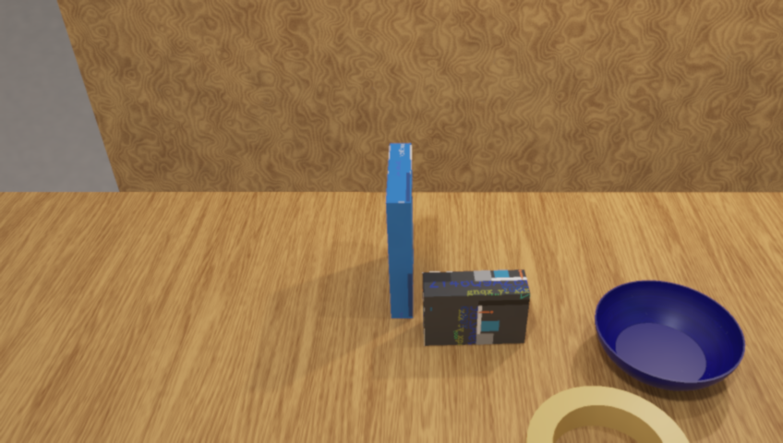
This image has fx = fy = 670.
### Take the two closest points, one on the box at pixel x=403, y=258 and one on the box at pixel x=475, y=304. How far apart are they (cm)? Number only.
0.9

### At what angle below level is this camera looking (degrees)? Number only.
36

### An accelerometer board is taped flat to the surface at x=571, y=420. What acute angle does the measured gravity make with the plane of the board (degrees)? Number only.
0

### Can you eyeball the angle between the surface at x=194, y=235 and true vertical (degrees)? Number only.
90

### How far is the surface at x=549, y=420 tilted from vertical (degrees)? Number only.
90

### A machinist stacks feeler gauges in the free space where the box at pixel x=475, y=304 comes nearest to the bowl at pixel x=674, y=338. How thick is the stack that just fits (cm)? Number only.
5.2

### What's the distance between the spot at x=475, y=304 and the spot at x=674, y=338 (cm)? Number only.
17.2

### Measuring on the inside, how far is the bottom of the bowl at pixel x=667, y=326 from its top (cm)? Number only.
3.0

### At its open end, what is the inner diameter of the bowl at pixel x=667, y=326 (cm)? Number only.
10.9

